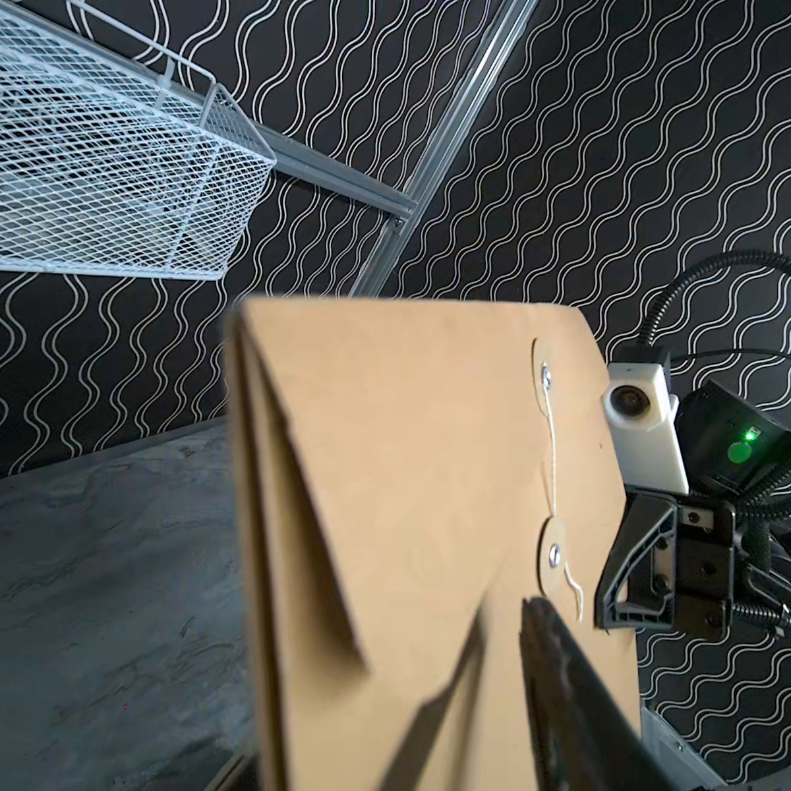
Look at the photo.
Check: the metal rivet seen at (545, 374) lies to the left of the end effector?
No

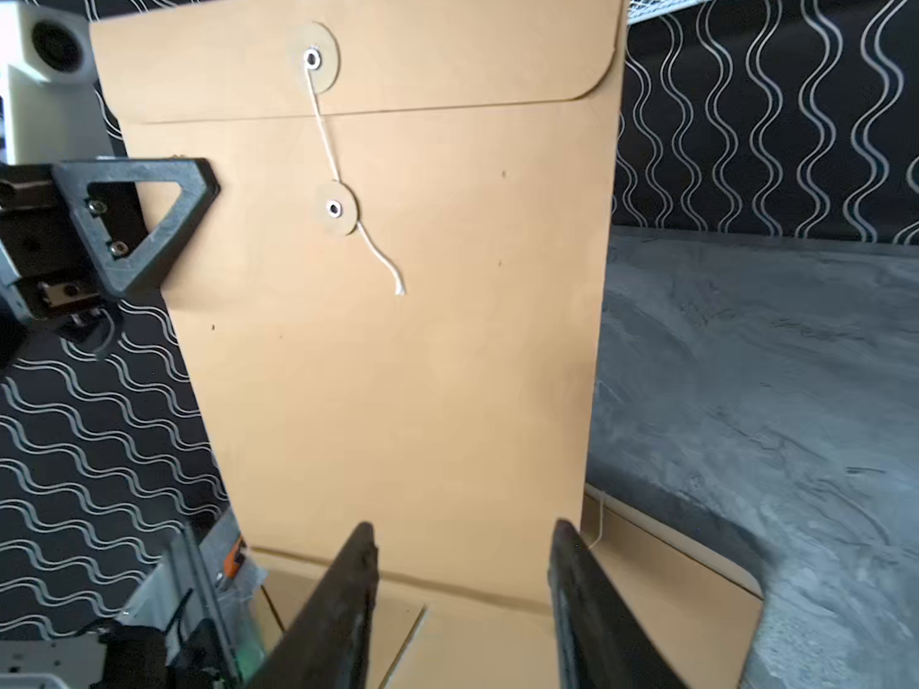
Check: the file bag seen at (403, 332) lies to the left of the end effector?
Yes

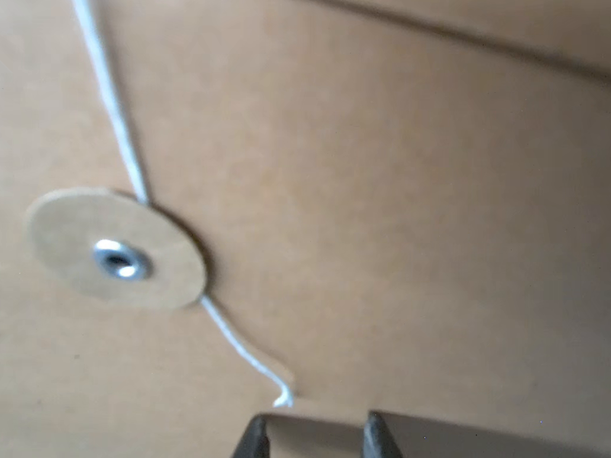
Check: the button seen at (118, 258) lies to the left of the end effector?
Yes

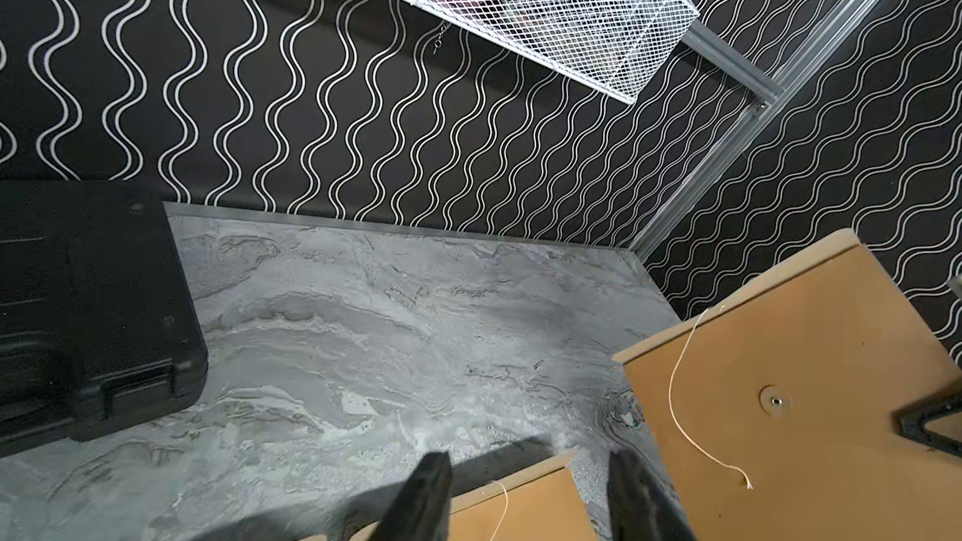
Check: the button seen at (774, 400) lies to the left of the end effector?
No

